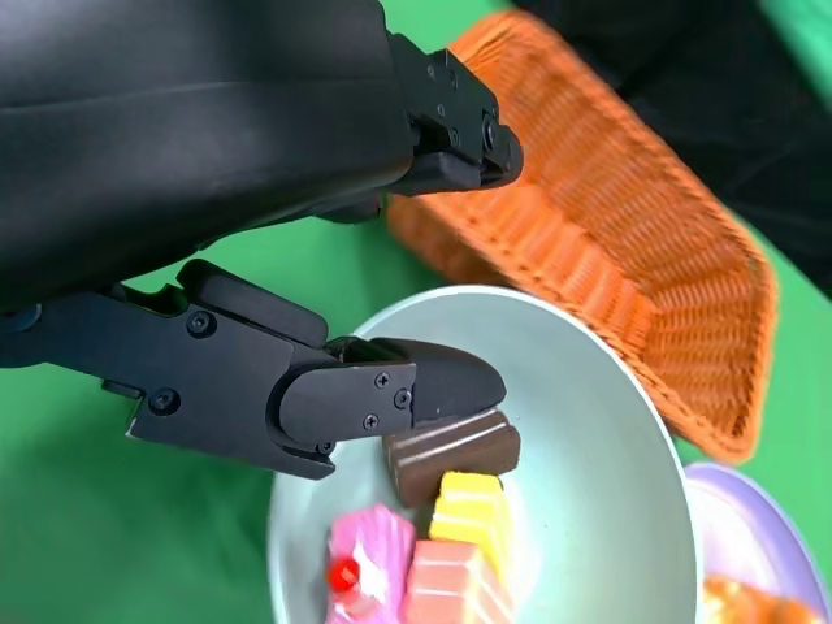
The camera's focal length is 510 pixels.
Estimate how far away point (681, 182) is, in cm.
37.8
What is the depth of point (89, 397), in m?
0.236
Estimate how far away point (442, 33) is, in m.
0.439
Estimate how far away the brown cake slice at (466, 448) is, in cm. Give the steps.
Actual size ≈ 6.9 cm
Endpoints: (390, 476), (516, 431)
Size in the image = √((516 − 390)² + (476 − 431)²) = 134 px
Distance = focal length × actual size ÷ size in the image = 510 × 6.9 ÷ 134 = 26.3 cm
